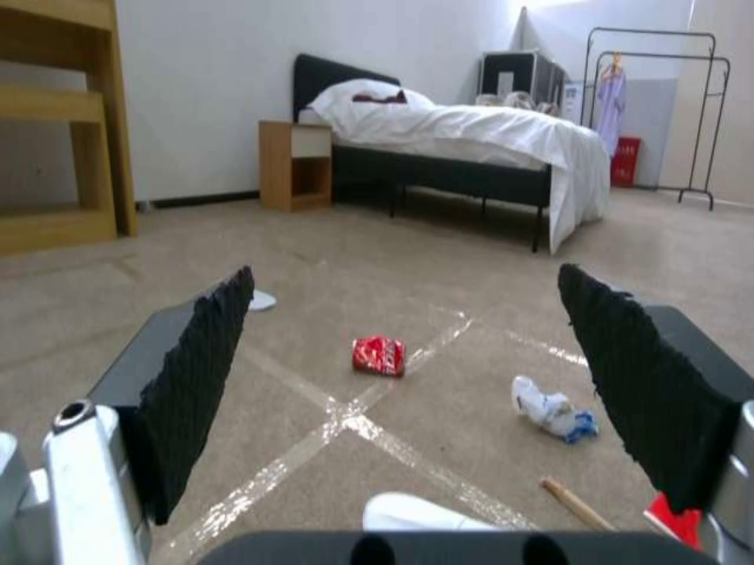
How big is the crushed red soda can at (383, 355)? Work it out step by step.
Actual size: about 13.2 cm
Endpoints: (351, 351), (404, 358)
Size in the image = sqrt((404 - 351)^2 + (358 - 351)^2) = 53 px
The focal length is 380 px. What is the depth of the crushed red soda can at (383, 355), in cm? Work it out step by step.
Depth = focal length * actual size / size in the image = 380 * 13.2 / 53 = 94.6 cm
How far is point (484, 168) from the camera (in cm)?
219.0
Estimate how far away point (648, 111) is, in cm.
538.3
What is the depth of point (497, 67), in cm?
539.1
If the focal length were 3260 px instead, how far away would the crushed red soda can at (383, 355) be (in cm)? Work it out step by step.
Depth = focal length * actual size / size in the image = 3260 * 13.2 / 53 = 811.9 cm
